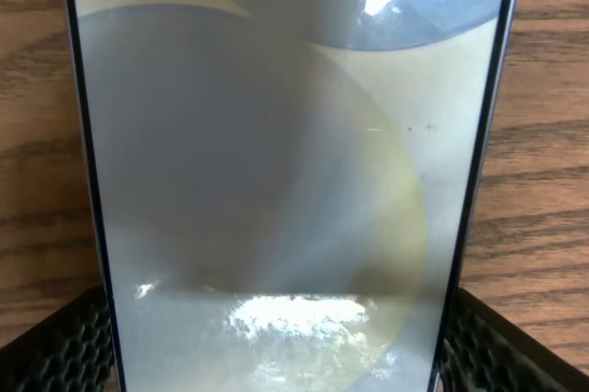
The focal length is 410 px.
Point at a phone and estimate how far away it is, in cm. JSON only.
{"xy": [288, 64], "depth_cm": 6.0}
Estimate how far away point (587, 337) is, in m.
0.10
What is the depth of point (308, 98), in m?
0.06
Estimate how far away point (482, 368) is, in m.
0.07
